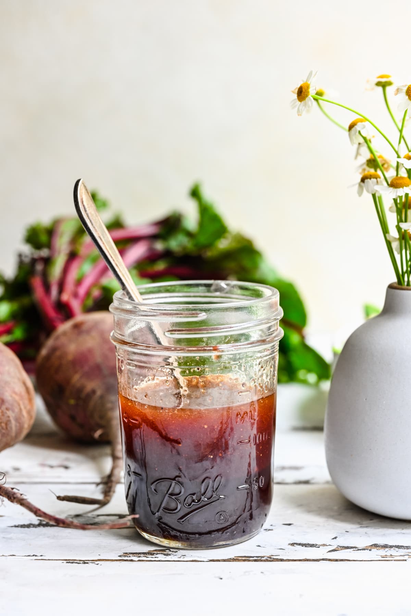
Please check if the glass jar located at (197, 408)'s width goes beyond 10 cm. nope
Please check if the dark red vinaigrette located at (198, 461)'s width goes beyond 9 cm. nope
Need the jar rim located at (190, 284)'s length. approximately 6.6 cm
Length of the straight line joining the glass jar located at (197, 408) and the metal spoon located at (111, 255)? approximately 6.5 cm
